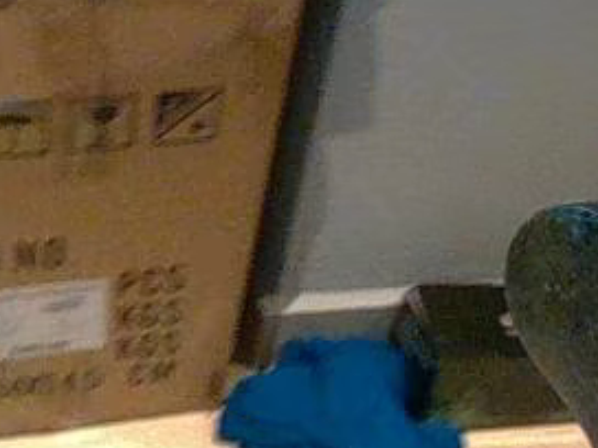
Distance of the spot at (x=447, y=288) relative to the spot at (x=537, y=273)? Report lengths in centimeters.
It's about 81.3 centimetres.
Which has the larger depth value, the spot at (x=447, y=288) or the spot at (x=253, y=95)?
The spot at (x=447, y=288) is farther.
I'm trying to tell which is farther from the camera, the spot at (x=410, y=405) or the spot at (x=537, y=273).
The spot at (x=410, y=405) lies farther out.
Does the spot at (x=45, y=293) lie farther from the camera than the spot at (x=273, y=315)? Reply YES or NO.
NO
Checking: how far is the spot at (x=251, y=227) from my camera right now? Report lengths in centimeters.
About 70.7 centimetres.
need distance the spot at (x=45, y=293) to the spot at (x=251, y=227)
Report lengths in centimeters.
I get 17.2 centimetres.
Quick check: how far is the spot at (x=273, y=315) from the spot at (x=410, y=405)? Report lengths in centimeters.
Estimated: 16.2 centimetres.
